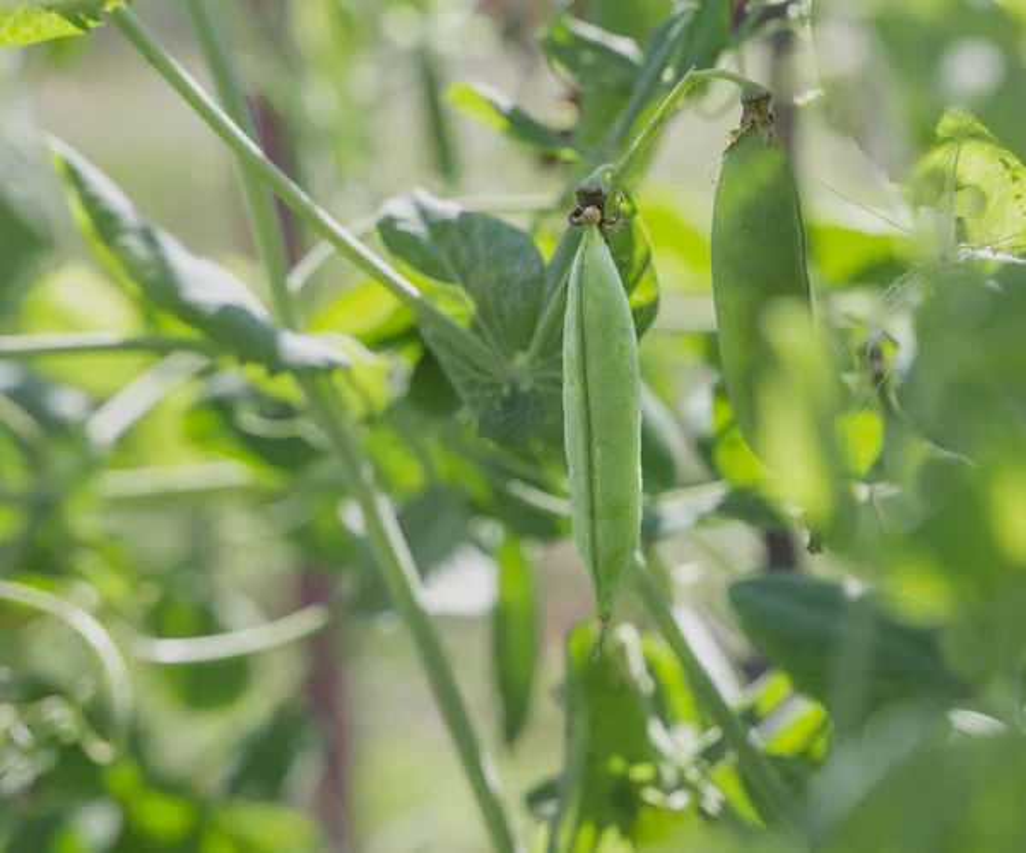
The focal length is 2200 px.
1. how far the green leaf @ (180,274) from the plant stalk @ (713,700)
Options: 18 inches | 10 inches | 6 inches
6 inches
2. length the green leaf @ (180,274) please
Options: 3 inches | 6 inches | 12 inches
3 inches
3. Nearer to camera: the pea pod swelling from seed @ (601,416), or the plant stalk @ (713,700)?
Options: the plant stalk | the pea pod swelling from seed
the pea pod swelling from seed
